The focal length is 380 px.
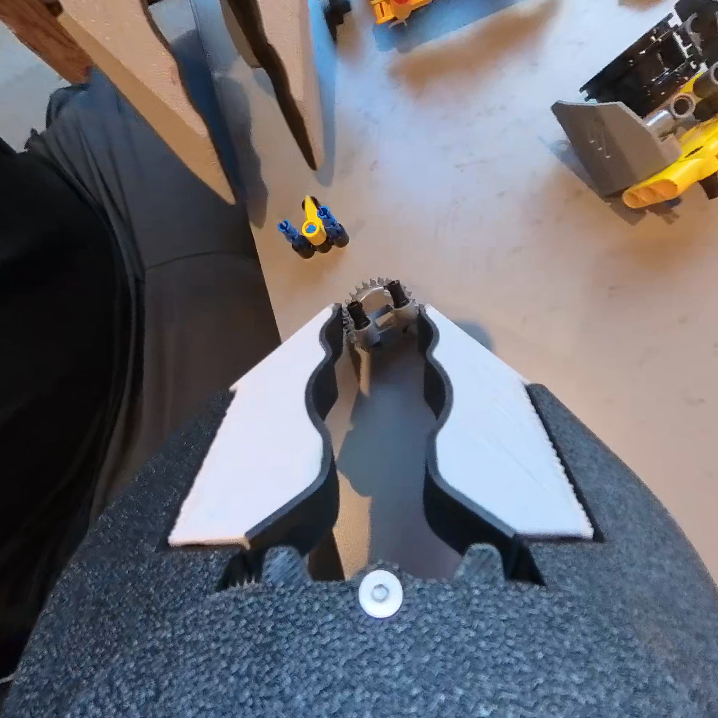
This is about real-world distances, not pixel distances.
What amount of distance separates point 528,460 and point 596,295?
0.095m

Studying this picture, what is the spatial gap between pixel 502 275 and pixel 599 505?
10.2 cm

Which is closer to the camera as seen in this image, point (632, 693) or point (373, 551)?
point (632, 693)

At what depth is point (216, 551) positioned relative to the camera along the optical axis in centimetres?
6.3

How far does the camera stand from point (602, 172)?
0.131 meters

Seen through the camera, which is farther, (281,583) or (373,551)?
(373,551)

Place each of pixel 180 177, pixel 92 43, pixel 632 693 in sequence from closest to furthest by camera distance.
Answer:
pixel 632 693, pixel 92 43, pixel 180 177

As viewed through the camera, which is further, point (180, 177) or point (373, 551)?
point (180, 177)

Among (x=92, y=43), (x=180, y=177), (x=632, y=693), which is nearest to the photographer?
(x=632, y=693)

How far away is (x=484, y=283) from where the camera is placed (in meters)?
0.149

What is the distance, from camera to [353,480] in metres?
0.151

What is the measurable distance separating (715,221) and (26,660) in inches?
8.21

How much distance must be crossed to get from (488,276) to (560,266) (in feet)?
0.089

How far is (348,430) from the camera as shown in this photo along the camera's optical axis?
0.506 ft

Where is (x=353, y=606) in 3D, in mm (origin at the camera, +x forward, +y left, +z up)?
(51, 0, -32)

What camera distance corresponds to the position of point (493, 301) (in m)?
0.147

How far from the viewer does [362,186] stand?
6.59 inches

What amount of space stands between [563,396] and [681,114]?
0.098m

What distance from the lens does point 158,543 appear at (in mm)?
64

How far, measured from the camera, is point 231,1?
0.137 metres

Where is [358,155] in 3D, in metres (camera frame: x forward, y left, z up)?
(0.170, -0.001, 0.092)

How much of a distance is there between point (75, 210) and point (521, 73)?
306mm

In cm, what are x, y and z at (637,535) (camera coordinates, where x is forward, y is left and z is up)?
(6.1, -4.6, -2.9)
